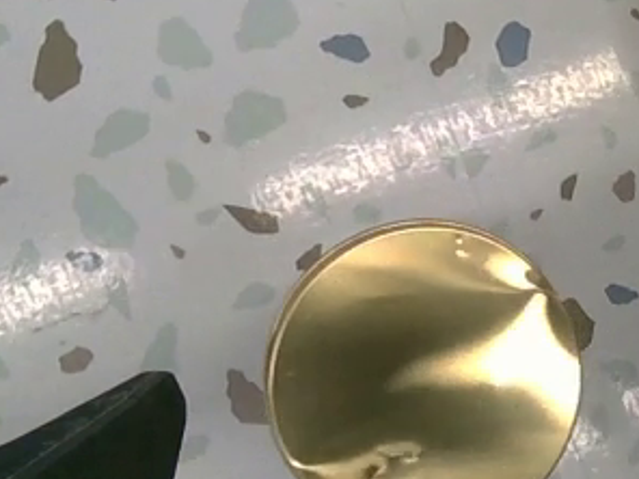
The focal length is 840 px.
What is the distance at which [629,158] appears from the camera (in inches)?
11.11

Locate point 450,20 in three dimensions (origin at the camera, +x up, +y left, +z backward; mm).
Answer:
(75, -45, -284)

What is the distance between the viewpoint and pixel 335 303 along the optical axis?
21.4cm

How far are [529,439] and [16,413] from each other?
16.4cm

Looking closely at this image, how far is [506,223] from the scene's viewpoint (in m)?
0.283

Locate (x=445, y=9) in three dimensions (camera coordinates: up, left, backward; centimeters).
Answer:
(7.8, -4.3, -28.4)

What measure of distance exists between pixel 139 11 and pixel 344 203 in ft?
0.295

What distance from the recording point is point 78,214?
0.284 meters

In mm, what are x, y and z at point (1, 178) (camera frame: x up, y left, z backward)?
(19, 98, -285)

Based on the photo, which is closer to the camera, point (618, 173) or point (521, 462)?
point (521, 462)

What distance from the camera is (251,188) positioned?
0.284 meters

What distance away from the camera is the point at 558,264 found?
282 millimetres

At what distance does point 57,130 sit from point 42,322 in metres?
0.061

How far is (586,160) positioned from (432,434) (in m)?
0.121

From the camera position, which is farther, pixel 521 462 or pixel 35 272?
pixel 35 272

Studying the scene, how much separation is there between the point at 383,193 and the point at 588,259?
75mm

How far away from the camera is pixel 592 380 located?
0.922 feet

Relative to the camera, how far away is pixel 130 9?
285 mm

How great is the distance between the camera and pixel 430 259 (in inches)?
8.41

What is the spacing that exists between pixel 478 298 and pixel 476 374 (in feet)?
0.064

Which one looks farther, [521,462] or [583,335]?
[583,335]
